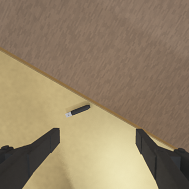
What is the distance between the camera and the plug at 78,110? 22.2 cm
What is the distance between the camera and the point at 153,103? 95.9 cm
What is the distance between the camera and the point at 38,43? 99.5 cm
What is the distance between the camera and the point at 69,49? 97.6 cm
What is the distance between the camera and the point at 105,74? 97.1 cm
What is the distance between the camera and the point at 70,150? 24.4 cm
